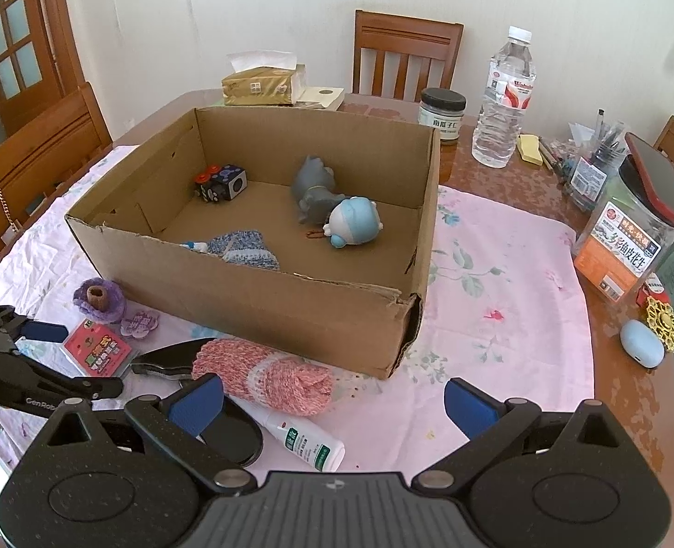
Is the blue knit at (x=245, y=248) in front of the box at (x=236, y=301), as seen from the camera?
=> no
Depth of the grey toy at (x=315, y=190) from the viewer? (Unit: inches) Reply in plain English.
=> The grey toy at (x=315, y=190) is at a depth of 13.3 inches.
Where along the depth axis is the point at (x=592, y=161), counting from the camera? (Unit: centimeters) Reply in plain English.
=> The depth of the point at (x=592, y=161) is 36.4 centimeters.
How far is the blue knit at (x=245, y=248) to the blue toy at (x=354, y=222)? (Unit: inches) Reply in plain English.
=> The estimated distance from the blue toy at (x=354, y=222) to the blue knit at (x=245, y=248) is 3.9 inches.
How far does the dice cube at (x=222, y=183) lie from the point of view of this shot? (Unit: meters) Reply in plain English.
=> The camera sees the dice cube at (x=222, y=183) at a depth of 0.375 meters.
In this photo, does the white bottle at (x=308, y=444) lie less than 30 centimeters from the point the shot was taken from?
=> yes
